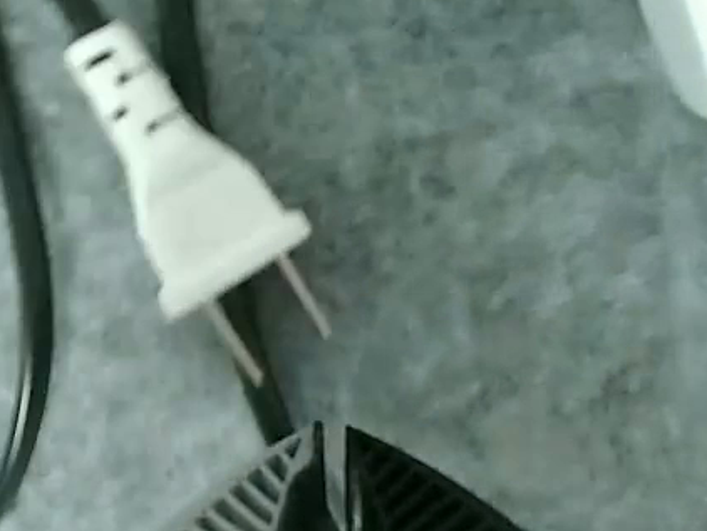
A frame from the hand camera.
From the viewpoint of this photo, the spot at <334, 364> is 111 mm away.
From the viewpoint of this photo, the loose plug at <203, 220> is 96 mm away.
The thin black lead at <265, 396> lies at roughly 110 mm from the camera.
The depth of the spot at <438, 345> is 109 mm.
The z-distance from the camera to the spot at <632, 508> is 113 mm.
The photo places the spot at <349, 438> at a depth of 111 mm.
